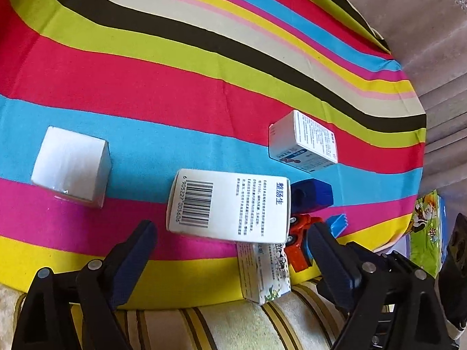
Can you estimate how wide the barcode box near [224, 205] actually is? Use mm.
I'd put it at 39 millimeters.
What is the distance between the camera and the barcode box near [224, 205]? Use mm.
Around 114 millimeters.
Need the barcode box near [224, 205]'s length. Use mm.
Around 70 millimeters, longest side.
